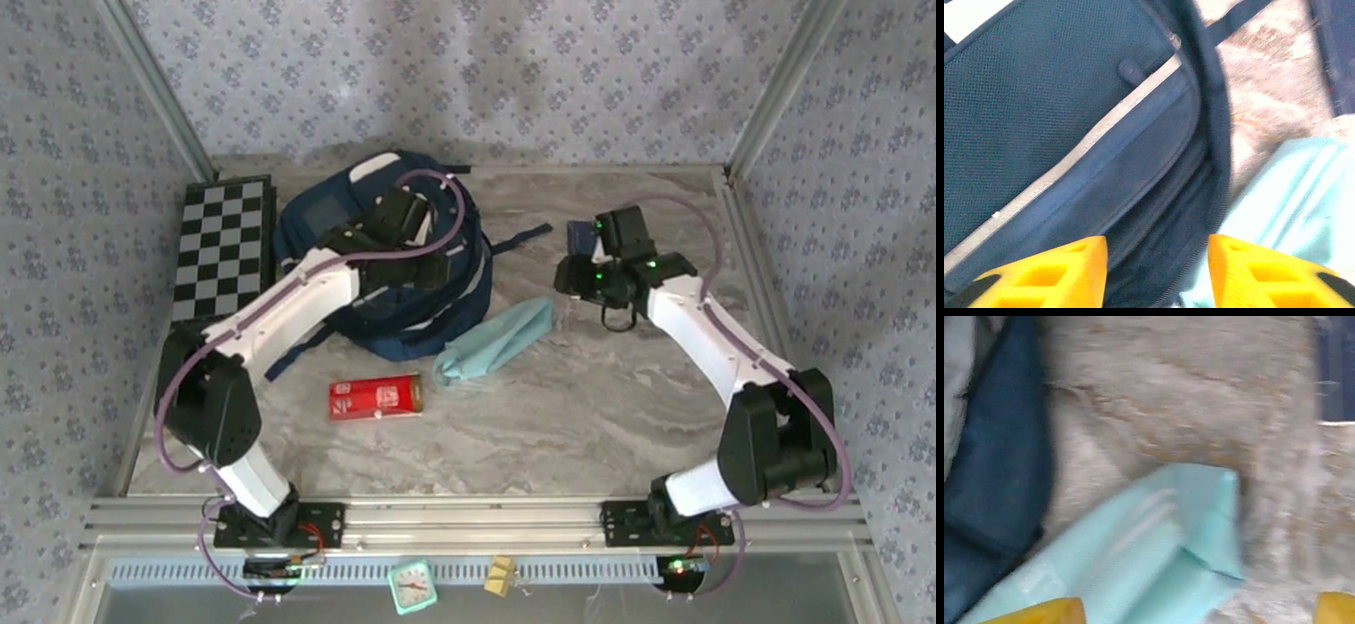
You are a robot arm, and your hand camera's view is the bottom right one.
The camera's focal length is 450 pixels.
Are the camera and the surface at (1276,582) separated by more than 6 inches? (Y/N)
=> Y
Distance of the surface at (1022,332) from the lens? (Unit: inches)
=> The distance from the camera to the surface at (1022,332) is 9.9 inches.
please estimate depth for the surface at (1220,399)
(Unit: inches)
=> The surface at (1220,399) has a depth from the camera of 9.3 inches.
